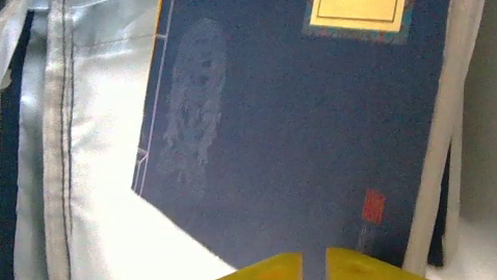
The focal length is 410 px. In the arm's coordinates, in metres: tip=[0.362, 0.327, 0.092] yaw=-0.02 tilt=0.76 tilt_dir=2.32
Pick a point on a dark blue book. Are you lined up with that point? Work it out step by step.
Dark blue book: at (287, 76)
Where the gripper would land if lowered vertically: (322, 267)
Gap right in the picture ≈ -0.010 m
Gap up in the picture ≈ 0.047 m
Picture right, in the arm's axes = (cos(yaw), sin(yaw)) = (cos(-0.02), sin(-0.02)) = (1.000, -0.020)
Picture up, in the arm's axes = (-sin(yaw), cos(yaw)) = (0.020, 1.000)
Move = gap right × picture right + gap up × picture up = -0.010 × (1.000, -0.020) + 0.047 × (0.020, 1.000) = (-0.009, 0.047) m
Target = tip + move = (0.362, 0.327) + (-0.009, 0.047) = (0.353, 0.374) m
Distance to move = √((-0.009)² + 0.047²) = 0.048 m
Lined up (within 0.02 m)? 0.048 ≥ 0.02, so no
